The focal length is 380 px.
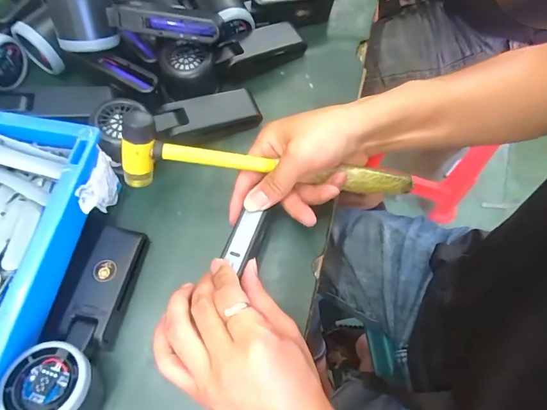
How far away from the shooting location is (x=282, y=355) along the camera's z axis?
0.25m

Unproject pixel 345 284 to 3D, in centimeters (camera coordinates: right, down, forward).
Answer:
(11.1, 12.2, 59.1)

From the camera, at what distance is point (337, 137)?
0.32 meters

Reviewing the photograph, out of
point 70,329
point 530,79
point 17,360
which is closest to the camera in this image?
point 17,360

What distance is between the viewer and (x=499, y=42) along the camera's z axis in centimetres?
64.8

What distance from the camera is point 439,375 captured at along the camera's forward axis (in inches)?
17.16

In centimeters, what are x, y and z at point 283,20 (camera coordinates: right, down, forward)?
(1.2, -21.6, 44.8)

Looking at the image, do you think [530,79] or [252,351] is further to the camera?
[530,79]

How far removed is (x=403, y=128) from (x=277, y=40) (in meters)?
0.18

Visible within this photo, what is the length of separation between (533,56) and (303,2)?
247 millimetres

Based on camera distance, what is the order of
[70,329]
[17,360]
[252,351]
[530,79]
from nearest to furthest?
[252,351] → [17,360] → [70,329] → [530,79]

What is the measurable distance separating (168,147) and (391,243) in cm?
37.9

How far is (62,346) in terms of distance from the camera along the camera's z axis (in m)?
0.28

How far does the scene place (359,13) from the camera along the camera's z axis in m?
0.50

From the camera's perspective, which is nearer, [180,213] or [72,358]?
[72,358]

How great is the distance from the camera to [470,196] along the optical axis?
1221 millimetres

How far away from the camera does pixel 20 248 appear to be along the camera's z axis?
0.29 m

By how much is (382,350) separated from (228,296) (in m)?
0.45

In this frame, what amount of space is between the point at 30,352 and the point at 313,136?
0.27m

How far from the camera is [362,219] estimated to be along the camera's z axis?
0.59 m

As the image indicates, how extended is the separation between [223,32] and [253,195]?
0.21 metres

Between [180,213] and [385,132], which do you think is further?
[180,213]

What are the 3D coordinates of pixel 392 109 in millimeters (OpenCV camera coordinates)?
(103, -82, 330)
